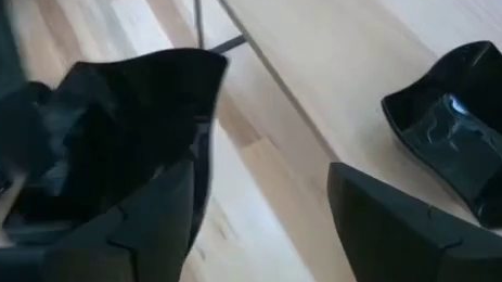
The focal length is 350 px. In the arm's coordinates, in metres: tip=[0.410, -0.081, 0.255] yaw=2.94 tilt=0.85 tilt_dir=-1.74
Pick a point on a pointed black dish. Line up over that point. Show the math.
Pointed black dish: pixel (484, 125)
Where the gripper would land: (249, 260)
Error right in the picture ≈ 0.141 m
Error up in the picture ≈ 0.059 m
Picture right, in the arm's axes = (cos(yaw), sin(yaw)) = (cos(2.94), sin(2.94)) = (-0.980, 0.200)
Picture up, in the arm's axes = (-sin(yaw), cos(yaw)) = (-0.200, -0.980)
Move = error right × picture right + error up × picture up = 0.141 × (-0.980, 0.200) + 0.059 × (-0.200, -0.980) = (-0.150, -0.030) m
Target = tip + move = (0.410, -0.081) + (-0.150, -0.030) = (0.260, -0.111) m
Distance to move = √((-0.150)² + (-0.030)²) = 0.153 m
Already lined up (within 0.02 m)? 0.153 ≥ 0.02, so no
